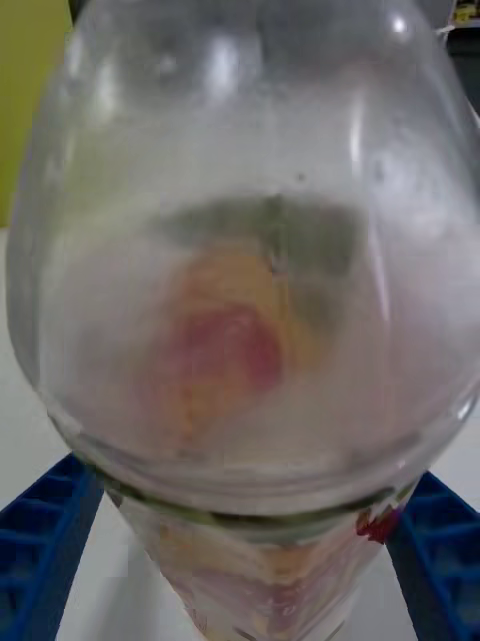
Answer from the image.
Find the real distance, not the image one, between the point at (217, 624) and the point at (36, 47). In meters, please. Just the number. Answer: 0.391
How far is the point at (127, 609) from me, looking through this camera? In meters, please. Just the number. Answer: 0.151
Estimate how far the point at (14, 122) lies from the point at (127, 609) in the physical scene. In meters, please. Just the number. Answer: 0.355
For the log: distance between the point at (127, 579) and the point at (39, 422)? In meters, please. Just the number. Answer: 0.100
hey which is further back, the point at (36, 47) or the point at (39, 422) Answer: point at (36, 47)
Give me the depth of the point at (14, 122). In meters, please. Just the number. Answer: 0.322
For this image, determine the depth of the point at (54, 19). In meters, please. Just the number. Answer: 0.309
